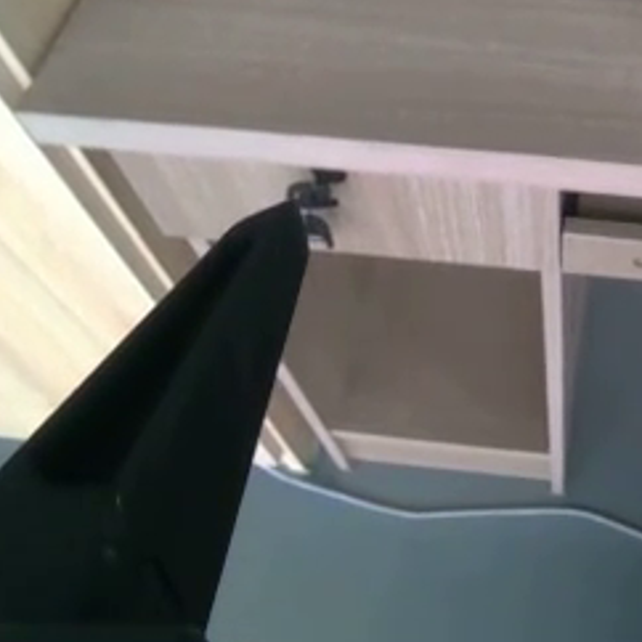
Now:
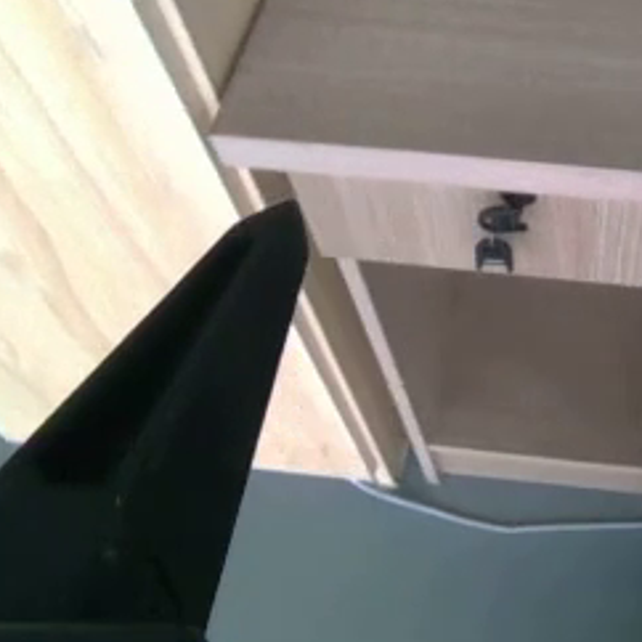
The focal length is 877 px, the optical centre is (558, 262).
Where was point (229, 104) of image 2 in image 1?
[40, 82]
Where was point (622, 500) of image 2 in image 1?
[527, 486]
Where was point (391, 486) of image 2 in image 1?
[302, 472]
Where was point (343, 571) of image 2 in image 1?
[251, 556]
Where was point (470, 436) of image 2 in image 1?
[376, 422]
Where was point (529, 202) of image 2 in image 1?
[339, 179]
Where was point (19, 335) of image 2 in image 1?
out of view
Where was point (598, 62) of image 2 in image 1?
[406, 40]
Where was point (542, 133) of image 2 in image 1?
[339, 109]
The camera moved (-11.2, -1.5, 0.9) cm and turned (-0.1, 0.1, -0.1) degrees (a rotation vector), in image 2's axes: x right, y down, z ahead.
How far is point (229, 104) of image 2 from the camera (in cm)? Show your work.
Same point in image 1: (40, 82)
Lens distortion: too large to triangulate
Depth ~ 47.9 cm
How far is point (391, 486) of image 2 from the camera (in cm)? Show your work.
Same point in image 1: (302, 472)
Lens distortion: small
Without the rotation = (302, 472) rotated by (0.1, -0.1, 0.1) degrees = (300, 470)
Disparity in x = 300 - 391 = -91 px
Pixels from centre = 300 - 558 = -258 px
Depth = (focal length * move right - pixels from centre * move ahead) / disparity = (877 * (-11.2) - (-258) * 0.9) / (-91) = (-9822.4 - (-232.2)) / (-91) = -9590.2 / (-91) = 105.4 cm
